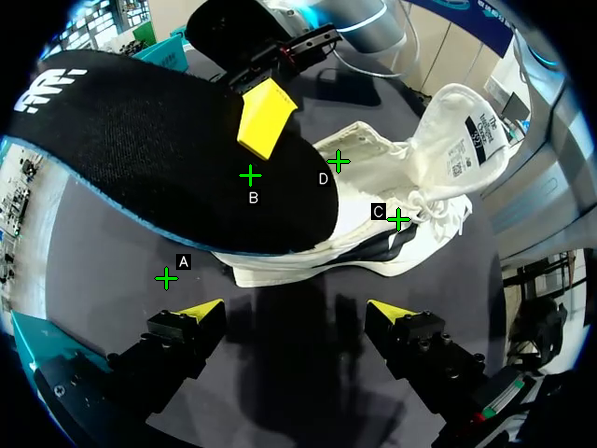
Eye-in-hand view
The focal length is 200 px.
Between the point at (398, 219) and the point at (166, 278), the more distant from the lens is the point at (166, 278).
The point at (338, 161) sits 15 centimeters from the camera.
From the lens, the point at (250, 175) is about 9 centimeters away.
